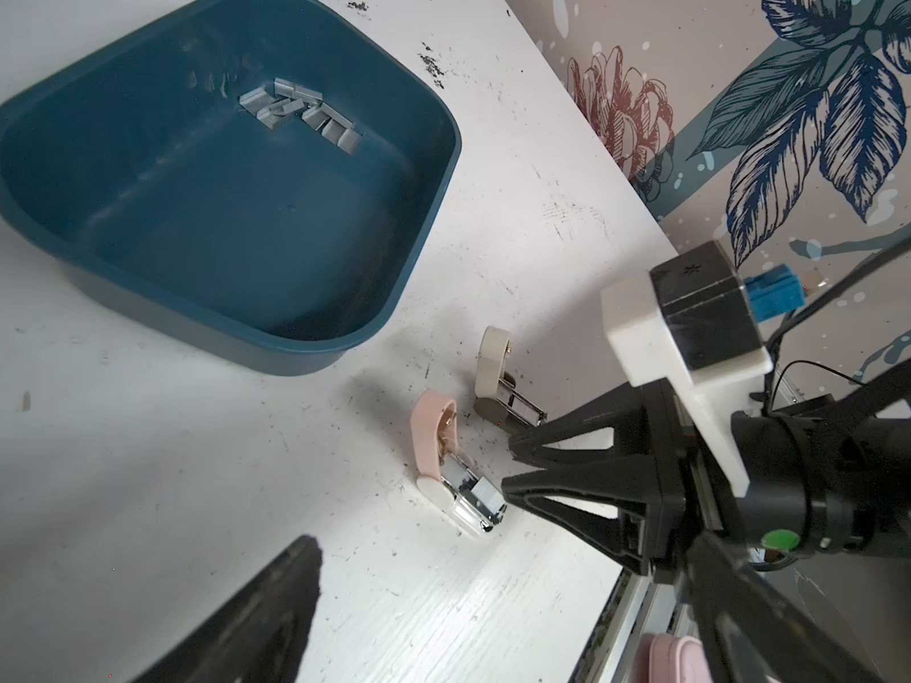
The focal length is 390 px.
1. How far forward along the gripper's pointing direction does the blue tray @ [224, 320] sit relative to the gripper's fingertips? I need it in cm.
8.6
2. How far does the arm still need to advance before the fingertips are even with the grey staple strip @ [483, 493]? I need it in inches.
4.5
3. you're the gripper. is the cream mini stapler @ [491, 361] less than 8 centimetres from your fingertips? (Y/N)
N.
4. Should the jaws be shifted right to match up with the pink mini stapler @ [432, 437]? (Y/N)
N.
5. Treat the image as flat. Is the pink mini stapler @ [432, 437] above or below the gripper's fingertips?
Above.
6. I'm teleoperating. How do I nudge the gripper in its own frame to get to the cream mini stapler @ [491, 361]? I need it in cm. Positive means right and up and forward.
[-0.5, -3.4, 14.5]
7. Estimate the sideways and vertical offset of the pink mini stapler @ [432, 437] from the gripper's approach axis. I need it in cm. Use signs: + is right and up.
[-3.3, -4.2]
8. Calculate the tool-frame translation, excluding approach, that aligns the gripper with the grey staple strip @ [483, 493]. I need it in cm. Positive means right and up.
[-1.0, -10.6]
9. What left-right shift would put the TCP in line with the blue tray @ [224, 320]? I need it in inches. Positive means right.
-4.5
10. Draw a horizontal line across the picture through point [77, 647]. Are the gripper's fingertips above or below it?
Above.
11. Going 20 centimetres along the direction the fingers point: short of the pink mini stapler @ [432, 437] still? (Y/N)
N.
